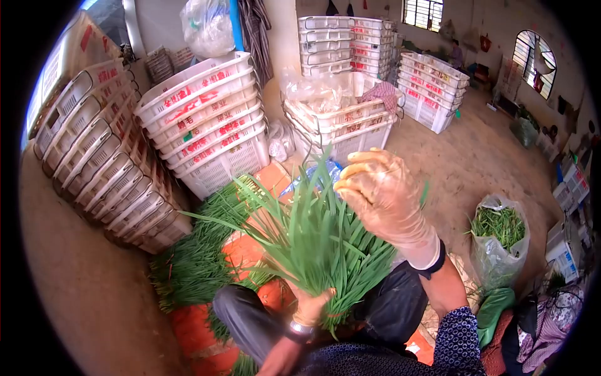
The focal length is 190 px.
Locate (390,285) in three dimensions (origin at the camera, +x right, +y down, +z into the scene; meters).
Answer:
(0.240, 0.301, 0.509)

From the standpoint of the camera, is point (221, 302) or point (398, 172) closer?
point (398, 172)

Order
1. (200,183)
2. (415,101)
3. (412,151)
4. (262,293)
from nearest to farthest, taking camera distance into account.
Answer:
(262,293) → (200,183) → (412,151) → (415,101)

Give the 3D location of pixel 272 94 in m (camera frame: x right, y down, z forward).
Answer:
(-0.283, -0.659, 1.224)

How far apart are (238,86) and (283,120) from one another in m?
0.510

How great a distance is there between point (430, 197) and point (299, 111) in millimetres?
1025

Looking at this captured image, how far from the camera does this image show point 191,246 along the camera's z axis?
0.908 m

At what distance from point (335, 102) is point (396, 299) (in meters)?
0.812

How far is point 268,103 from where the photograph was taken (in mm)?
1273

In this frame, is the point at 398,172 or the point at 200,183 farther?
the point at 200,183

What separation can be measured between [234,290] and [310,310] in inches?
9.65

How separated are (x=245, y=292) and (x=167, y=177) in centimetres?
76.4

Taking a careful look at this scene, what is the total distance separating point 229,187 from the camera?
1.145m

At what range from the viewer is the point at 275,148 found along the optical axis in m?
1.265

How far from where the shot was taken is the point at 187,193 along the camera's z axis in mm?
1004

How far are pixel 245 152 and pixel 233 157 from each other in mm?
86

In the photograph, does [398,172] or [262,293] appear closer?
[398,172]

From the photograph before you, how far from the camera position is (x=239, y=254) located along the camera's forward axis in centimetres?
95.8

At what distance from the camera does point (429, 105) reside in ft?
4.612

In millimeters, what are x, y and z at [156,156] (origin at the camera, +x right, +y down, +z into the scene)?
(-834, -168, 768)

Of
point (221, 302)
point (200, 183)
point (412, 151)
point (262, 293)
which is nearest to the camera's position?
point (221, 302)

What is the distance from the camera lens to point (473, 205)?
1141mm

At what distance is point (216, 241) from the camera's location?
0.955 m
